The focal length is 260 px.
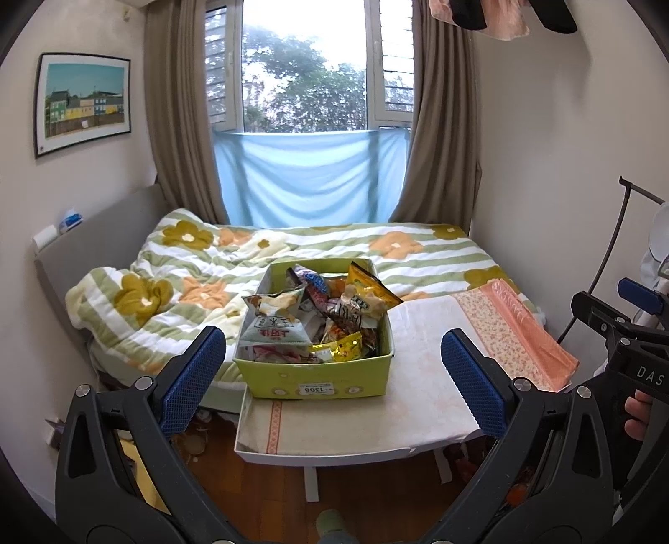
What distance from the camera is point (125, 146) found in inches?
37.98

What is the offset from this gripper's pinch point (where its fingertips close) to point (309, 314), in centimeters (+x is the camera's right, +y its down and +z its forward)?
(-4.7, 7.3, 34.7)

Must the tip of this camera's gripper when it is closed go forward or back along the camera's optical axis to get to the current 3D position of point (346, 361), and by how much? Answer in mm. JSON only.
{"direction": "forward", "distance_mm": 251}

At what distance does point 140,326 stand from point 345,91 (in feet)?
5.515

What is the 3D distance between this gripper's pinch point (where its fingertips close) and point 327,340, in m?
0.335

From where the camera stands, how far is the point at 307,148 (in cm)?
148.1

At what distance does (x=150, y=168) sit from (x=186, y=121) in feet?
1.201

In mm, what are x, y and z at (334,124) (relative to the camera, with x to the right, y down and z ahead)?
(4, -841, 1486)

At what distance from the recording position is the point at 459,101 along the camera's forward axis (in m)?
1.244

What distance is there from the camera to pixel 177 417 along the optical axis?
0.067 meters

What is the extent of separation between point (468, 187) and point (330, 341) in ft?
4.875

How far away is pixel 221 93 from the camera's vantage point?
1302 millimetres

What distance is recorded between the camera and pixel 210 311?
906mm

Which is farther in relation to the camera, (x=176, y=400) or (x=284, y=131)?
(x=284, y=131)

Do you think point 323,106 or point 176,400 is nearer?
point 176,400

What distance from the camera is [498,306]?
59.8 cm

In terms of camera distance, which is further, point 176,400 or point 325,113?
point 325,113

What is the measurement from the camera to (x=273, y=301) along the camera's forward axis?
0.404 metres

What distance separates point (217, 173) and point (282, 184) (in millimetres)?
419

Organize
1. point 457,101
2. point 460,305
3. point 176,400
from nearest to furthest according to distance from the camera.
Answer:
point 176,400, point 460,305, point 457,101

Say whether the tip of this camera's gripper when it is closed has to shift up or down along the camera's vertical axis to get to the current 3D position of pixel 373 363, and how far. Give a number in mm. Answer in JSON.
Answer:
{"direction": "down", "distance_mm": 122}

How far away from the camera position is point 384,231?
146.3cm

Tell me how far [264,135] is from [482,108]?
53.84 inches

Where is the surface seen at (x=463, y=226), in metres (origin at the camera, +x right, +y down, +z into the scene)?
(0.887, -0.209, 1.597)

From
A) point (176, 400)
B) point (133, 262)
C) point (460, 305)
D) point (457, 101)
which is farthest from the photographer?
point (457, 101)

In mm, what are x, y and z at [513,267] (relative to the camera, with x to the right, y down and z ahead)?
(936, 54, 1107)

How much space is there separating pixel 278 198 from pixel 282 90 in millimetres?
725
